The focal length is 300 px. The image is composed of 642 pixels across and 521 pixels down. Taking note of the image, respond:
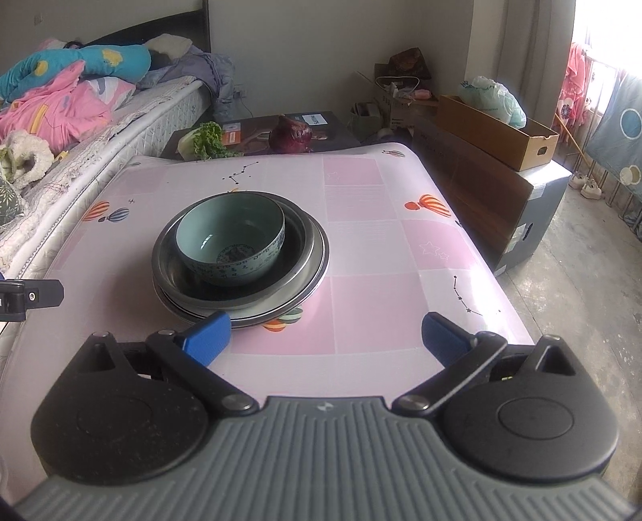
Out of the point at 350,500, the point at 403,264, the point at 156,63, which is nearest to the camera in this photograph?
the point at 350,500

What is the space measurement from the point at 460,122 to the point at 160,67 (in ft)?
4.898

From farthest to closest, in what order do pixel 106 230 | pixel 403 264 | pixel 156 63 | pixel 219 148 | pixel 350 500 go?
pixel 156 63
pixel 219 148
pixel 106 230
pixel 403 264
pixel 350 500

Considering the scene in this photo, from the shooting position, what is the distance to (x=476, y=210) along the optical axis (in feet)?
3.092

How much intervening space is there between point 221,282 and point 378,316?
160mm

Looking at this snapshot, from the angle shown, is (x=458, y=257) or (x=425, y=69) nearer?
(x=458, y=257)

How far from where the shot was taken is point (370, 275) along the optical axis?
344 mm

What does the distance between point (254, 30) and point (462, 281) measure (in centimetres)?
182.9

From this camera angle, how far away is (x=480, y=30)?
1.000 m

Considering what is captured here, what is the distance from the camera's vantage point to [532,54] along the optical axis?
91.3cm

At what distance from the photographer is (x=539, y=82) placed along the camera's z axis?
94.3 centimetres

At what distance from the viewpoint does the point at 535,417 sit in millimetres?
42

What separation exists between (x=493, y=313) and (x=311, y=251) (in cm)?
21.9

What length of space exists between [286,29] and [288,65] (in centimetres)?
24.5

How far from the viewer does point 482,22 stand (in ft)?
3.180

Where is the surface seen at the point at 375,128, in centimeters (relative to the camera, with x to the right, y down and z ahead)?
(28.4, -66.1, 160.4)

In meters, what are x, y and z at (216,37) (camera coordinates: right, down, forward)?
(-0.669, -1.272, 1.430)

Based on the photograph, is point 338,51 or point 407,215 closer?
point 407,215

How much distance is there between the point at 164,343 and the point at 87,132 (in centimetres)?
96.3

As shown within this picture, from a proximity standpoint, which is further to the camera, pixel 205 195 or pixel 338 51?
pixel 338 51

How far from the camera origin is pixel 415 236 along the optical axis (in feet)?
1.299

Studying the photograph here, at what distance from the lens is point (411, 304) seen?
1.024 ft

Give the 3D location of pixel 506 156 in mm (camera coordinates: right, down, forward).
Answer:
(549, -267, 761)
